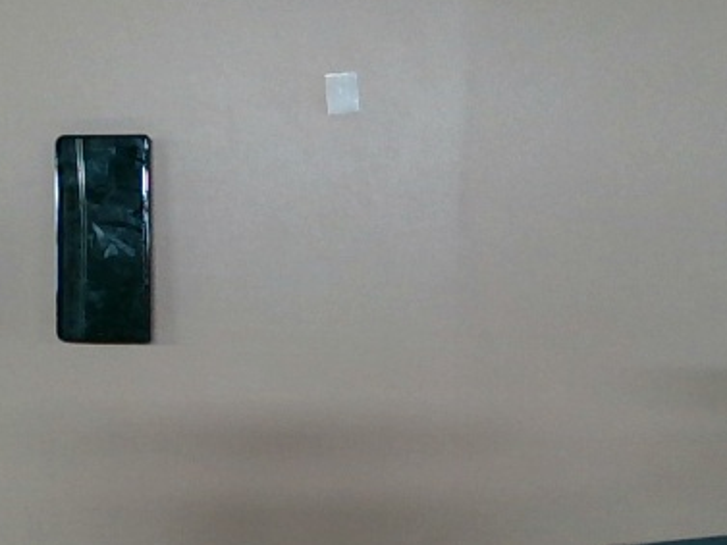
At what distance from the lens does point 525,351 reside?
58.1cm

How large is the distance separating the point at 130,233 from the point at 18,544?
0.860ft

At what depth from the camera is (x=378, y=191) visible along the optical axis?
22.45 inches

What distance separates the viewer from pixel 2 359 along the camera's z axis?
55.8 centimetres

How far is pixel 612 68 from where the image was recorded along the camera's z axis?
1.891ft

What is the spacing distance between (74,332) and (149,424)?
9.2 centimetres

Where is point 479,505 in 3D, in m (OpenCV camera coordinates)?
(0.090, 0.183, 0.583)

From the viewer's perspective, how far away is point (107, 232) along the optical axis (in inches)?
21.81

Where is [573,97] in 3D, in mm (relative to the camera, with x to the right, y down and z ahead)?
(157, -131, 576)

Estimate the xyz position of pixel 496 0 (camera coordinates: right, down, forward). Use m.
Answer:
(0.098, -0.201, 0.570)

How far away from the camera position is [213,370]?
1.863 feet

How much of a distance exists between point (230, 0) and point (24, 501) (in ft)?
1.370

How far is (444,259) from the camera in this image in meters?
0.575

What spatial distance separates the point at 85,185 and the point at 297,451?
10.20 inches

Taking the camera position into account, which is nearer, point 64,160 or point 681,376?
point 64,160

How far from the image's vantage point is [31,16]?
0.551m

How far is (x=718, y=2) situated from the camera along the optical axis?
22.79 inches

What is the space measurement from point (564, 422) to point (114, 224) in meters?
0.376

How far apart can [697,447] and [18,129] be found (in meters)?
0.577
